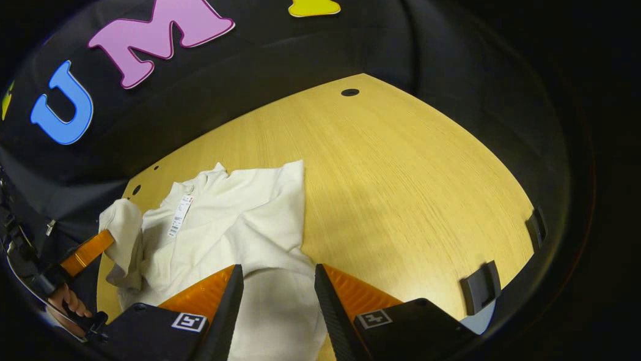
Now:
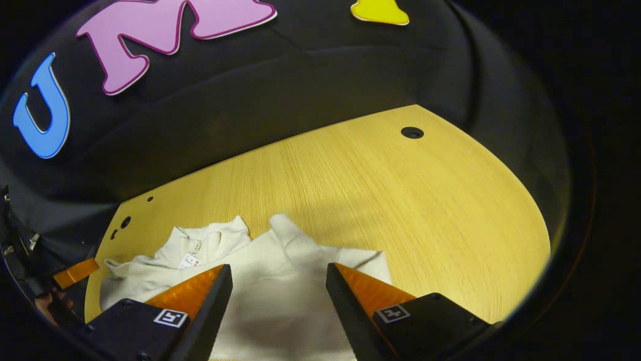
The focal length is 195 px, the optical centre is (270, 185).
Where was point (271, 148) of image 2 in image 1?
[246, 118]
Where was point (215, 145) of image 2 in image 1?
[204, 119]
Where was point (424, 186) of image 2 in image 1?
[351, 126]
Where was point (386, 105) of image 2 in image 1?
[336, 77]
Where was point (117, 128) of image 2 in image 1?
[131, 113]
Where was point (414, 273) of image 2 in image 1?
[336, 177]
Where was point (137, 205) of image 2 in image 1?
[146, 175]
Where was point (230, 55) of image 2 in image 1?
[208, 55]
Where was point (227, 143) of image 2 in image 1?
[213, 117]
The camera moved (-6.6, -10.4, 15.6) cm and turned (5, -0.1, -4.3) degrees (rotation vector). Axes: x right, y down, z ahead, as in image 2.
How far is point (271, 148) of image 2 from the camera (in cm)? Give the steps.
Same point in image 1: (246, 118)
Lens distortion: too large to triangulate
Depth by eye ≈ 50.4 cm
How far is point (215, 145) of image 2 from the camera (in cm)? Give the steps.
Same point in image 1: (204, 119)
Lens distortion: too large to triangulate
Depth by eye ≈ 48.6 cm
